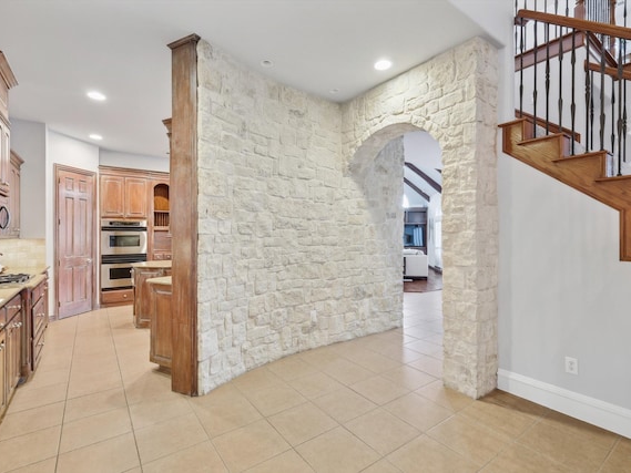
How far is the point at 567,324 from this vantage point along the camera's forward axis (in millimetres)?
2410

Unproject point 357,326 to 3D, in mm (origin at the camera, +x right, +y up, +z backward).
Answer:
(532, -1130, -4200)

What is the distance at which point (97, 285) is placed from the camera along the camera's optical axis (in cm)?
588

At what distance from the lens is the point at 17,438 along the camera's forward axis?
7.32 feet

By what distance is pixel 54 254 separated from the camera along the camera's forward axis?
5033 millimetres

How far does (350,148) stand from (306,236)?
120cm

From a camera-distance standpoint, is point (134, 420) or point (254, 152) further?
point (254, 152)

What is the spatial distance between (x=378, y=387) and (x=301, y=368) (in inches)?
31.5

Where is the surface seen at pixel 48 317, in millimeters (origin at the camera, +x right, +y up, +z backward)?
(-3562, -1079, -4513)

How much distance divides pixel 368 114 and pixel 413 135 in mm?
2807

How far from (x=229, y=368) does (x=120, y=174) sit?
4856 millimetres

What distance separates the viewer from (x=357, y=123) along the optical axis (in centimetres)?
387

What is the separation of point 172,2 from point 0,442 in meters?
3.13

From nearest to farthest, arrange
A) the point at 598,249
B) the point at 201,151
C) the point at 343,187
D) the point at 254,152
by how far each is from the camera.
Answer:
the point at 598,249 → the point at 201,151 → the point at 254,152 → the point at 343,187

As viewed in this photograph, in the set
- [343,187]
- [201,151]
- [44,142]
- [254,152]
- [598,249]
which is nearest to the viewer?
[598,249]

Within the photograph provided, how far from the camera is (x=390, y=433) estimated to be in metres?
2.23

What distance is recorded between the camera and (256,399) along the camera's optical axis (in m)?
2.69

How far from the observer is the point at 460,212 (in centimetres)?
276

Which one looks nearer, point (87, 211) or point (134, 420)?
point (134, 420)

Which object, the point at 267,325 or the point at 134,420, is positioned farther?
the point at 267,325

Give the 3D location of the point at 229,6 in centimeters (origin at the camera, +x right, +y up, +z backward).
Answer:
(-61, 162, -236)

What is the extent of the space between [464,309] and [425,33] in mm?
2246

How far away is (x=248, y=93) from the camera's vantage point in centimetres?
320
